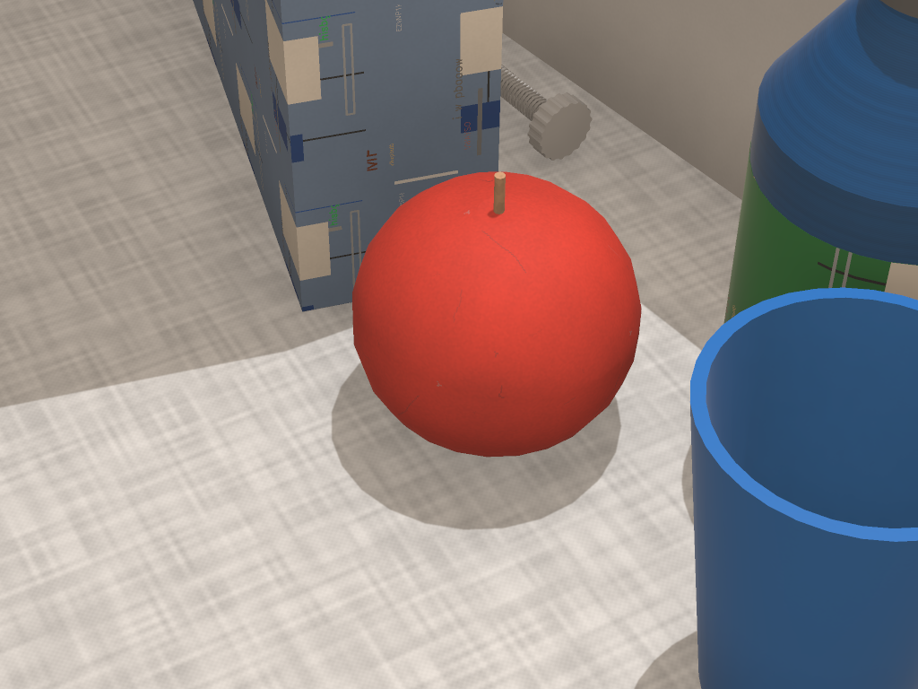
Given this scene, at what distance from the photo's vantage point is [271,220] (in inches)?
19.85

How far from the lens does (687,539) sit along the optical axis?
42.3 cm

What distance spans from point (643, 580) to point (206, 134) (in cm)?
20.6

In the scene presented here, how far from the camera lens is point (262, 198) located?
1.689 feet

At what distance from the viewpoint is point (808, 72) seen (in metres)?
0.366

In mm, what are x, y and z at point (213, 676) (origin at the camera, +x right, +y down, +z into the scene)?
(-54, 73, 394)

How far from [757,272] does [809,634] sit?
0.087 meters

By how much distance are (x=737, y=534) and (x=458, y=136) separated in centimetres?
15.8

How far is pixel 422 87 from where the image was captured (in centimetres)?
44.1

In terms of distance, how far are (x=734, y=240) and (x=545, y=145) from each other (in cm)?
6.2

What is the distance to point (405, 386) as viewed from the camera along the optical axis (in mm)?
411

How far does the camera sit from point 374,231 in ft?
1.533

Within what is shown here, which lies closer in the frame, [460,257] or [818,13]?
[460,257]

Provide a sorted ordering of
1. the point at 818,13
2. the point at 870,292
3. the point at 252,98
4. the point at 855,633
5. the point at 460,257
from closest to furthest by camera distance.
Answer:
1. the point at 855,633
2. the point at 870,292
3. the point at 460,257
4. the point at 818,13
5. the point at 252,98

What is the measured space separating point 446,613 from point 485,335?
0.210ft

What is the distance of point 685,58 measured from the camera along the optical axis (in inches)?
20.03

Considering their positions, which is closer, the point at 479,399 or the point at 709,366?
the point at 709,366

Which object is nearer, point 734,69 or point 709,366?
point 709,366

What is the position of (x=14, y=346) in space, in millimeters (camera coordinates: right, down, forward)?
(-116, 1, 469)

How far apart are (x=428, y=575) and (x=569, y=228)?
0.282 feet

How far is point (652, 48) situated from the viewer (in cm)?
51.9

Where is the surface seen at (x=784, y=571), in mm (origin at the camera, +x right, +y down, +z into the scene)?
(59, 41, 329)

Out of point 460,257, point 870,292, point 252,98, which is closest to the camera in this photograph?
point 870,292
